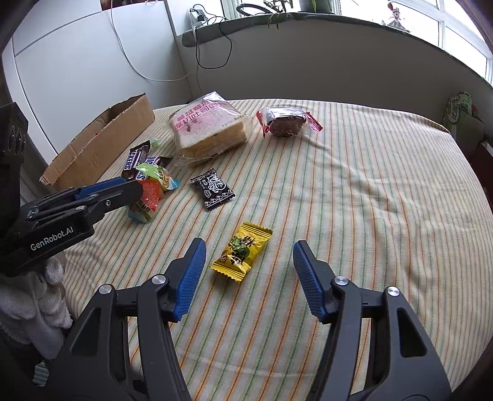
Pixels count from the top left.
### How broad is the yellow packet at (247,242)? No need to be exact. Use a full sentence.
The physical width of the yellow packet at (247,242) comes out to 2 cm.

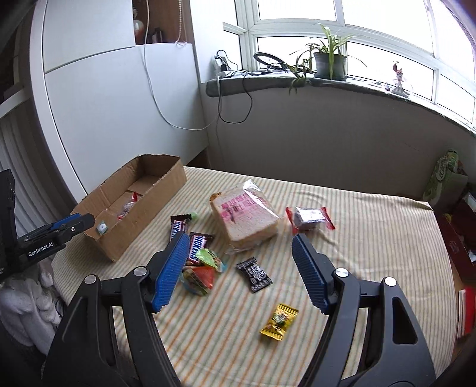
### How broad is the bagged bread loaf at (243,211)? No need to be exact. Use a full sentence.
The physical width of the bagged bread loaf at (243,211) comes out to 8 cm.

